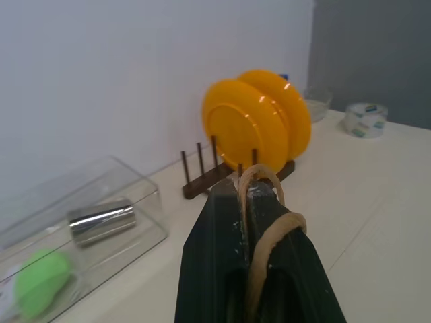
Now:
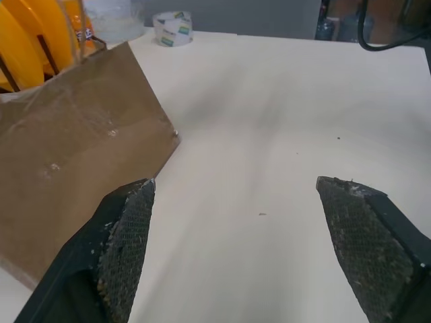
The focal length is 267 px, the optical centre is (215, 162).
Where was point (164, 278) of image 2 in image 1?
out of view
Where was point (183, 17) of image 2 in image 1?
[377, 110]
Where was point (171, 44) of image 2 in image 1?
[362, 135]
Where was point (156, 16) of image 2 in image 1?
[350, 108]
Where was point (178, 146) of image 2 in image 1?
out of view
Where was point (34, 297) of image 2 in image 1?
on the gripper
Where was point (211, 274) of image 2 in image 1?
out of view
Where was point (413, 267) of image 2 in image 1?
on the gripper
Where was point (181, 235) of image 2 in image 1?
out of view
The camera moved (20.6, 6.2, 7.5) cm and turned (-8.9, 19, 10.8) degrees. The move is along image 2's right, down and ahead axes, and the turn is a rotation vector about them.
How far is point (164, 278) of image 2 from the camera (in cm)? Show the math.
In image 1: out of view, so can't triangulate
Depth: about 20.5 cm
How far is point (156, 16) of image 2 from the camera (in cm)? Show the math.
In image 1: (350, 108)
Lens distortion: small
Corrected for the turn = (350, 108) rotated by (8.9, -19, -10.8) degrees = (241, 55)
Shift in x = 241 - 156 = 85 px
Pixels from centre = 241 - 215 = 26 px
Depth = (focal length * move right - pixels from centre * move ahead) / shift = (267 * 20.6 - 26 * 7.5) / 85 = (5500.2 - 195) / 85 = 5305.2 / 85 = 62.4 cm
